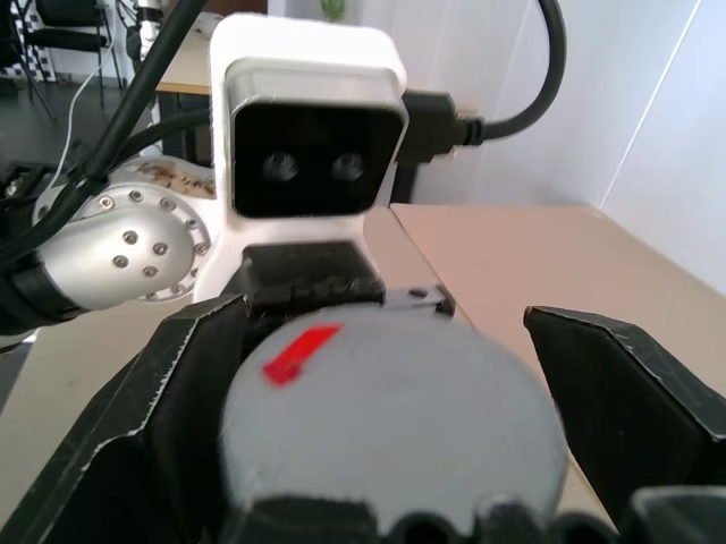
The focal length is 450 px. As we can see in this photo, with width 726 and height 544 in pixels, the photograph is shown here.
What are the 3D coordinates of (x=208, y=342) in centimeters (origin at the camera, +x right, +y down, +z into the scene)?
(-2.4, 1.2, 7.3)

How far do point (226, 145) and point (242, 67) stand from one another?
18 mm

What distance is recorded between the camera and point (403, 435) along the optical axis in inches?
2.53

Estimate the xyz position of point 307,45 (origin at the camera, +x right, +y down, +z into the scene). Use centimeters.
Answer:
(-1.2, -5.5, 10.8)

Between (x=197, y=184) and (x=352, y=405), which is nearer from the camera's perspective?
(x=352, y=405)

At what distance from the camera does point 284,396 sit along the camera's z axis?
70 mm

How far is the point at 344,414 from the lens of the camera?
0.220ft

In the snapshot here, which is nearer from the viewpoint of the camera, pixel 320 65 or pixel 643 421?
pixel 643 421

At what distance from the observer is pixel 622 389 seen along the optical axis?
6.9cm

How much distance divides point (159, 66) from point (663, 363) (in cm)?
13.1

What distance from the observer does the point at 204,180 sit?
201mm

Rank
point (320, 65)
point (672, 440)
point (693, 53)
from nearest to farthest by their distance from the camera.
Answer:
point (672, 440) < point (320, 65) < point (693, 53)

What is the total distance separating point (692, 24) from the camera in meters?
0.671

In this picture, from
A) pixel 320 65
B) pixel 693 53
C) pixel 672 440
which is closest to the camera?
pixel 672 440

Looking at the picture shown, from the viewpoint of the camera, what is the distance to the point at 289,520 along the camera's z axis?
0.045 metres

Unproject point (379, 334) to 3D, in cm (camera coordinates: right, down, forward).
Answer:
(0.4, 1.2, 8.3)

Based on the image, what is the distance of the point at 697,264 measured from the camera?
68.5 centimetres

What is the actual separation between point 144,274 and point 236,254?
0.079 m

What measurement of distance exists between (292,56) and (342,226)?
52 millimetres

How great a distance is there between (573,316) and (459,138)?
76mm

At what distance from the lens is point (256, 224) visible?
13.1cm

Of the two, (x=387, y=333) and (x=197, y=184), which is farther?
(x=197, y=184)

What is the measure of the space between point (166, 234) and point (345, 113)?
11.8cm
